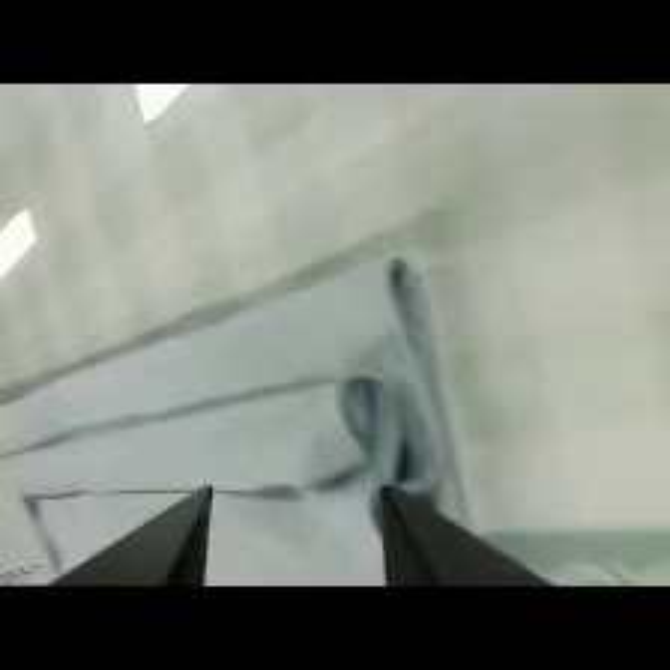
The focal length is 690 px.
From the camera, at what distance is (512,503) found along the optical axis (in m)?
0.285

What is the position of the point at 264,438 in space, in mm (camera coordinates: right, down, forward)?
(-15, 38, 393)

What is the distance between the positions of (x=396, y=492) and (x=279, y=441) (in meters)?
0.197

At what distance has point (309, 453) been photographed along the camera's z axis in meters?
0.368

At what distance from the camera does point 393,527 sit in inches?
7.00

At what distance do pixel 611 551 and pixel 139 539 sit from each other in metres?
0.190

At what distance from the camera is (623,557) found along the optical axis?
0.842ft

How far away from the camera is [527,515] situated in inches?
11.07

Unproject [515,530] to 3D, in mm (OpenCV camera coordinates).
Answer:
(94, 66, 287)

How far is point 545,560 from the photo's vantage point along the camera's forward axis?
28.0 cm

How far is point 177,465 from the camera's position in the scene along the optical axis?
467 millimetres

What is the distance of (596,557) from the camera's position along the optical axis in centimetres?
26.4

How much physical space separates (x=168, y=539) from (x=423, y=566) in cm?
5.7

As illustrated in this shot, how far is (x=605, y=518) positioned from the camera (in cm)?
25.8

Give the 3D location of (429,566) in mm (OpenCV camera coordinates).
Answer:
(30, 42, 149)
